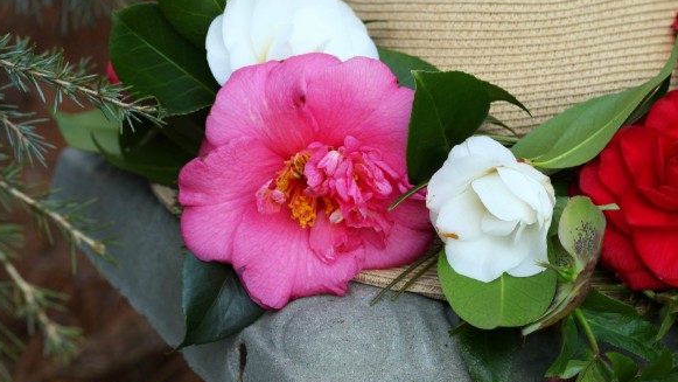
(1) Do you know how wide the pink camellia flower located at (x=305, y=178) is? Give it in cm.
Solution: 11.9 cm.
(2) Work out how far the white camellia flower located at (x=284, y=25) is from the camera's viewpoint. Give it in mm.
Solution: 846 mm.
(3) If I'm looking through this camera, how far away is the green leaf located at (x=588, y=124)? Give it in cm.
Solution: 82.7 cm.
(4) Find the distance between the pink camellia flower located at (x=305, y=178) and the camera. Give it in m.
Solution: 0.815 m.
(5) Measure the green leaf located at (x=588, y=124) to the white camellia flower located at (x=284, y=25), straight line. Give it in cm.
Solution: 15.6 cm.
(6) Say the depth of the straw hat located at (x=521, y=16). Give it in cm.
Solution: 89.3 cm.
